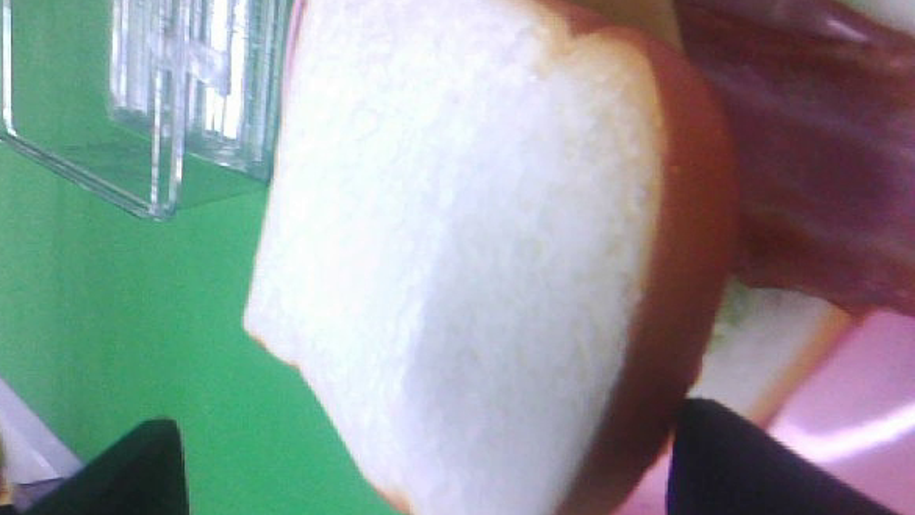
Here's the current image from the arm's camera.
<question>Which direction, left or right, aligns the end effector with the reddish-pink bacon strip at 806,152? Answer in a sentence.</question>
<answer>Relative to the end effector, the reddish-pink bacon strip at 806,152 falls on the right.</answer>
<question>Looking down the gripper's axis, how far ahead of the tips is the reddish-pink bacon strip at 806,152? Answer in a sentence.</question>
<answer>The approach-axis offset between the TCP and the reddish-pink bacon strip at 806,152 is 32 millimeters.</answer>
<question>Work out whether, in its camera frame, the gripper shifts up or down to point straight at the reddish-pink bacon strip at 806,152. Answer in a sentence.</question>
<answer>To be aimed dead at the reddish-pink bacon strip at 806,152, I should move in my camera view up.</answer>
